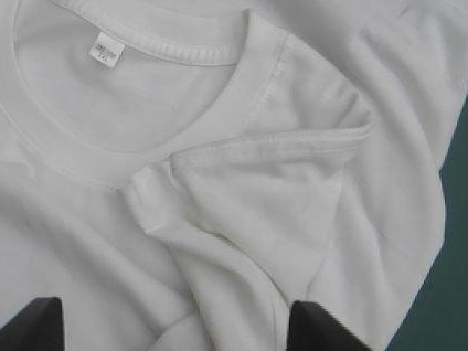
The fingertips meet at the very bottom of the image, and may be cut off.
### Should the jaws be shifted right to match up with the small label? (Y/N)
N

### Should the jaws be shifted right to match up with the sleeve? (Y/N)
Y

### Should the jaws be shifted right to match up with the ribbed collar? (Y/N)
N

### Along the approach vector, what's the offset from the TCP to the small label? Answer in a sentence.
The approach depth from the fingertips to the small label is about 21.8 cm.

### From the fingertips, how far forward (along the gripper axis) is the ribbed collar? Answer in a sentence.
The approach depth from the fingertips to the ribbed collar is about 19.5 cm.

